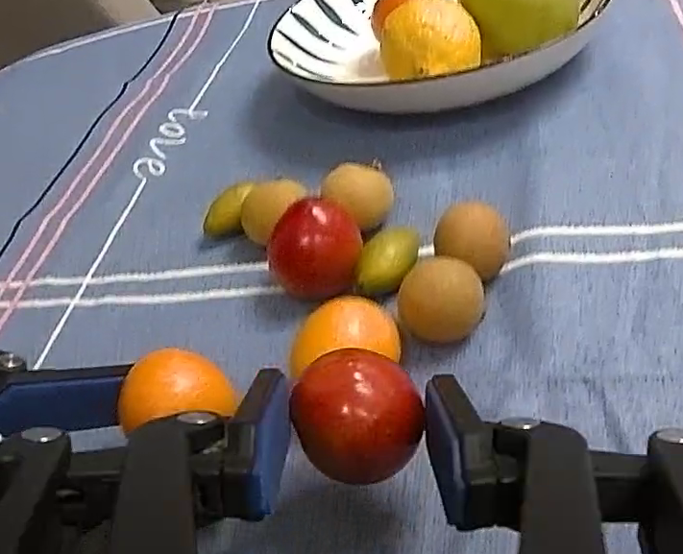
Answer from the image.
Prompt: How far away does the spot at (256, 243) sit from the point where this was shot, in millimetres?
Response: 280 millimetres

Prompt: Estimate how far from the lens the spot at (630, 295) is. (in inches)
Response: 8.4 inches

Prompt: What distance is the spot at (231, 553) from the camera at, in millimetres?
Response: 186 millimetres

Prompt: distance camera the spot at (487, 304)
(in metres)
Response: 0.228 metres

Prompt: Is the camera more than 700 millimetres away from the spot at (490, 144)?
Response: No

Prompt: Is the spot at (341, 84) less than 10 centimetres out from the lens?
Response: No

